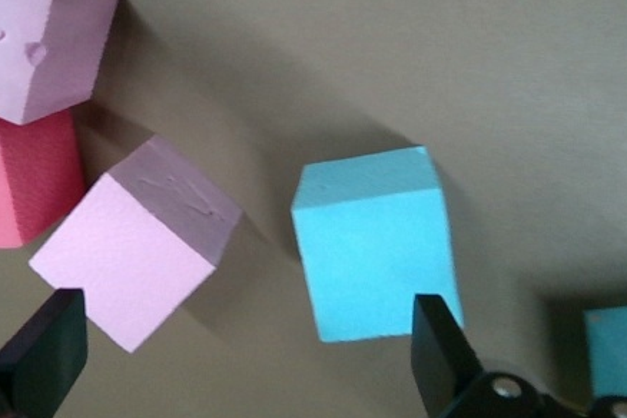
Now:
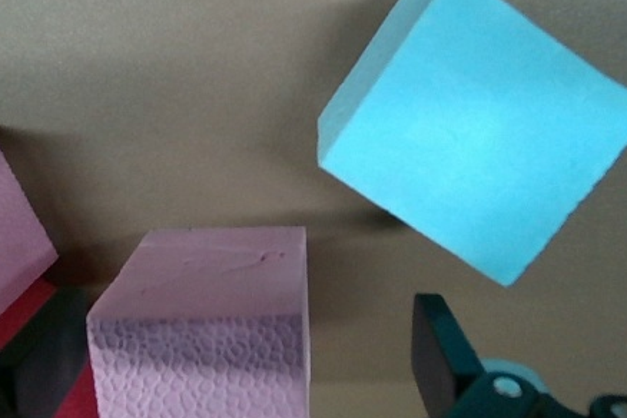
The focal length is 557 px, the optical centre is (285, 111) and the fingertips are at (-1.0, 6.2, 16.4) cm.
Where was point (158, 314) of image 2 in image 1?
[142, 201]
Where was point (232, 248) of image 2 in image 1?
[197, 191]
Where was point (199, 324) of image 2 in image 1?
[161, 226]
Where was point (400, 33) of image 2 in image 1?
[391, 186]
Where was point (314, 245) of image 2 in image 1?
[240, 227]
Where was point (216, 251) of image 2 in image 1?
[188, 185]
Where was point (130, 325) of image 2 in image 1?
[124, 195]
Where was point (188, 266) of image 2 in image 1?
[169, 183]
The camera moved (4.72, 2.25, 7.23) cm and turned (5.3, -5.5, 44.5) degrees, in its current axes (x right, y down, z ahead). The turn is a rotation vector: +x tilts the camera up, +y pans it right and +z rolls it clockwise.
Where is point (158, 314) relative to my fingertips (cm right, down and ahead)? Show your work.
In image 1: (142, 201)
Lens distortion: small
Corrected for the turn = (142, 201) rotated by (-5.3, 5.5, -44.5) degrees = (314, 305)
Disparity in x = 314 − 158 = 156 px
Pixels from centre = 314 − 285 = 29 px
Depth = (focal length × move right − pixels from centre × move ahead) / disparity = (557 × 4.72 − 29 × 7.23) / 156 = (2629.04 − 209.67) / 156 = 2419.37 / 156 = 15.5 cm
Right of the camera = (x − centre x) × depth / focal length = (158 − 285) × 15.5 / 557 = -3.5 cm
Down from the camera = (y − centre y) × depth / focal length = (314 − 111) × 15.5 / 557 = 5.6 cm
Offset = (right, down, depth) − fingertips = (-3.5, 5.6, 15.5) − (-1.0, 6.2, 16.4) = (-2.5, -0.6, -0.9) cm
Between the fingers? maybe
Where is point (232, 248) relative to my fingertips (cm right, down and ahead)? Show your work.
In image 1: (197, 191)
Lens distortion: small
Corrected for the turn = (197, 191) rotated by (-5.3, 5.5, -44.5) degrees = (346, 259)
Disparity in x = 346 − 232 = 114 px
Pixels from centre = 346 − 285 = 61 px
Depth = (focal length × move right − pixels from centre × move ahead) / disparity = (557 × 4.72 − 61 × 7.23) / 114 = (2629.04 − 441.03) / 114 = 2188.01 / 114 = 19.2 cm
Right of the camera = (x − centre x) × depth / focal length = (232 − 285) × 19.2 / 557 = -1.8 cm
Down from the camera = (y − centre y) × depth / focal length = (248 − 111) × 19.2 / 557 = 4.7 cm
Offset = (right, down, depth) − fingertips = (-1.8, 4.7, 19.2) − (-1.0, 6.2, 16.4) = (-0.8, -1.5, 2.8) cm
Between the fingers? no
